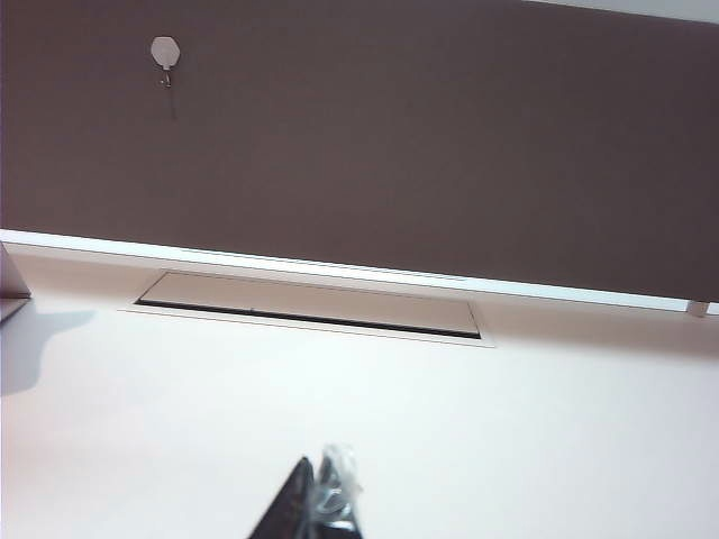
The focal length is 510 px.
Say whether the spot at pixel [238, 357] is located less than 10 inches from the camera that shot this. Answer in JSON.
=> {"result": false}
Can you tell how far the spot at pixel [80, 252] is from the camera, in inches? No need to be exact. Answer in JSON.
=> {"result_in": 26}
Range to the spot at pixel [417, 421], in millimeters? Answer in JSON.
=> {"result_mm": 403}
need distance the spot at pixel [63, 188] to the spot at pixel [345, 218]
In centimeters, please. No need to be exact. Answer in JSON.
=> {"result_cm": 34}
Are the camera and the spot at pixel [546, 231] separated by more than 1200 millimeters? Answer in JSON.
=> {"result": false}
